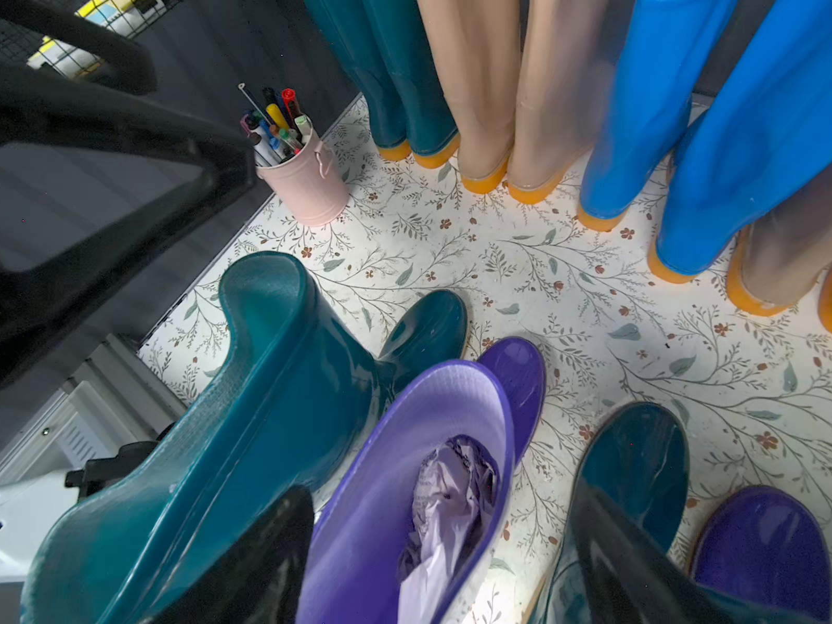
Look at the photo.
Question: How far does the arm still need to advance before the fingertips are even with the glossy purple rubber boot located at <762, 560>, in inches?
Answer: 3.9 inches

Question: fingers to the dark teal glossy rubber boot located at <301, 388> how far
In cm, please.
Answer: 10.2 centimeters

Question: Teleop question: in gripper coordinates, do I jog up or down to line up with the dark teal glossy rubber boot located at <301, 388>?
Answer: down

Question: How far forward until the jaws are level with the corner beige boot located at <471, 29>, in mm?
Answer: 336 millimeters

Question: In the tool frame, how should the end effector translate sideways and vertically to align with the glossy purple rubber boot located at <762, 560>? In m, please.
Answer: 0.240 meters right, 0.193 meters down

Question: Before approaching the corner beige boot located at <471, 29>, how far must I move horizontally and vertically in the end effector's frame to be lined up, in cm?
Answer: 1.9 centimeters right, 15.7 centimeters up

